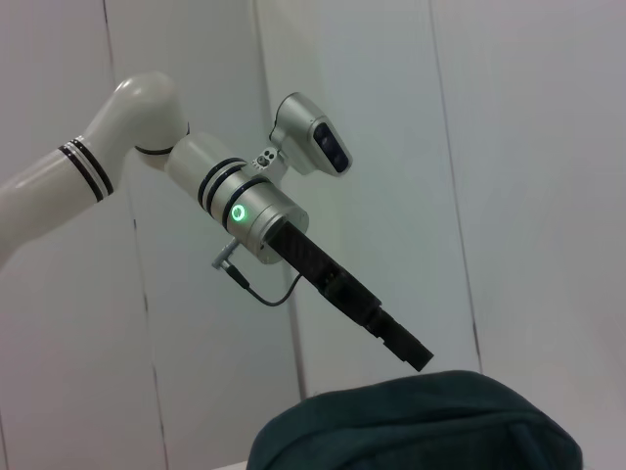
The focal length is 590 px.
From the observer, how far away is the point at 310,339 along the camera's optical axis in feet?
4.628

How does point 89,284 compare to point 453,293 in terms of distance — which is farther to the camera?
point 89,284

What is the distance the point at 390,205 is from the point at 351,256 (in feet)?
0.612

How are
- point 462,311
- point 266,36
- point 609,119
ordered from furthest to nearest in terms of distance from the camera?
point 266,36
point 462,311
point 609,119

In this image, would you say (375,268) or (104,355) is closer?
(375,268)

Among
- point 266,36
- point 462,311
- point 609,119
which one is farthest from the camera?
point 266,36

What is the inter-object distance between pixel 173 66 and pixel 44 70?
0.291m

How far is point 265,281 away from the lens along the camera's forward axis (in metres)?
1.533

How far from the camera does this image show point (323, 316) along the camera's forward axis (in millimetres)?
1310

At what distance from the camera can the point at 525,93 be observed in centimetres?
63.1

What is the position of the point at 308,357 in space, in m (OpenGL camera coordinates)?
(-0.027, -0.296, -1.449)

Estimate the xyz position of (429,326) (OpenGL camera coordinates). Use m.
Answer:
(0.163, -0.132, -0.874)

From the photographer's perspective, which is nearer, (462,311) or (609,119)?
(609,119)

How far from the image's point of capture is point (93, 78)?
1414mm

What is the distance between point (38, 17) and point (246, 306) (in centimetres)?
84.6

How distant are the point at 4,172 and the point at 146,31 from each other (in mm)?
470

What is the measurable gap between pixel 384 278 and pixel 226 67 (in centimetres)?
79.4

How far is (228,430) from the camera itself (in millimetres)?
1521

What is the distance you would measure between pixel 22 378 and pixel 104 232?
1.280 ft

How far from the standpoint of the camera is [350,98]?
0.996 metres

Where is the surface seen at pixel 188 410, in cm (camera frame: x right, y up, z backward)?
(-33.1, -43.8, -150.1)

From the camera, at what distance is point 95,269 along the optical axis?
145.0cm

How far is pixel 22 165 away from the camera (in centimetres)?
137.4
